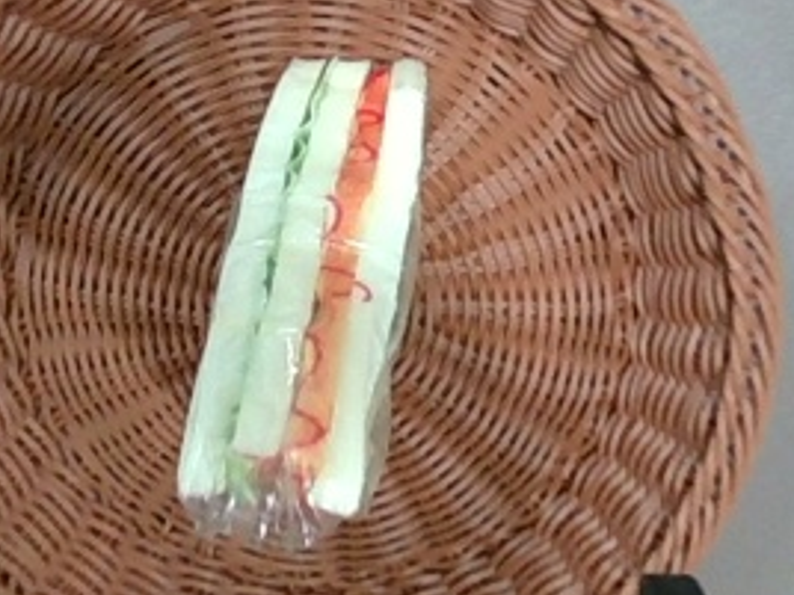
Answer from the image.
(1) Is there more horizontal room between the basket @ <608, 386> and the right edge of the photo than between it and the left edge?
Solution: no
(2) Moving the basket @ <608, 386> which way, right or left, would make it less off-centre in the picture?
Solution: left
